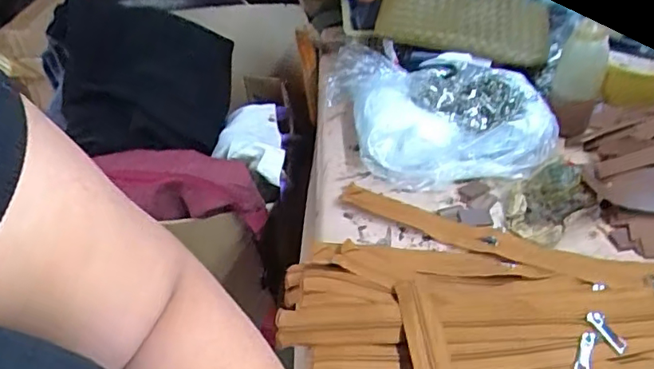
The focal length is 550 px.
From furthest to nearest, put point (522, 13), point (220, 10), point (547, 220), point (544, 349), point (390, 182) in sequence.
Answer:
1. point (220, 10)
2. point (522, 13)
3. point (390, 182)
4. point (547, 220)
5. point (544, 349)

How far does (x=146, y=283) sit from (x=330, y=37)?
24.82 inches

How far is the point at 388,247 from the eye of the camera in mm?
496

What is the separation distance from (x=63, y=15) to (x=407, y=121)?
21.73 inches

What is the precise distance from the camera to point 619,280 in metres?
0.448

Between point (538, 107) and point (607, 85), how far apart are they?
11.5 cm

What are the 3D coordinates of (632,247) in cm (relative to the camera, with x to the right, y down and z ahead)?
(27.3, 5.7, 49.1)

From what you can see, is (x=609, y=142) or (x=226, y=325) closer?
(x=226, y=325)

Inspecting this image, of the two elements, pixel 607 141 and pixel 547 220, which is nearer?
pixel 547 220

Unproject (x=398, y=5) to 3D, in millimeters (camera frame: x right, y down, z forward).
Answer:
(86, -217, 663)

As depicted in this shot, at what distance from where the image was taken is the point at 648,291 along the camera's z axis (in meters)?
0.433

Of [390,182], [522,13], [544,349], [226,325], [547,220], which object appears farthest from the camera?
[522,13]

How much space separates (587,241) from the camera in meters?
0.504

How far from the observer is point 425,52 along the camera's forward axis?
662 millimetres

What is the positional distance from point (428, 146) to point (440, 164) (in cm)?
2.2

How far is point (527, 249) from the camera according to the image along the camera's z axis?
0.482m

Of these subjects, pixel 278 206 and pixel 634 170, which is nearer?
pixel 634 170

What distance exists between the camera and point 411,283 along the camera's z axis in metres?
0.447

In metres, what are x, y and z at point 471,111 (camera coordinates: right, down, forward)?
(0.151, -0.076, 0.573)

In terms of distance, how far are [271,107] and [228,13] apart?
0.780ft

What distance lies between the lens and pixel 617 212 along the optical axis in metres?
0.511

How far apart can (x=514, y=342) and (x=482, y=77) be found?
303mm

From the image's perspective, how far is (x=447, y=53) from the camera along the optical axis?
65.4cm
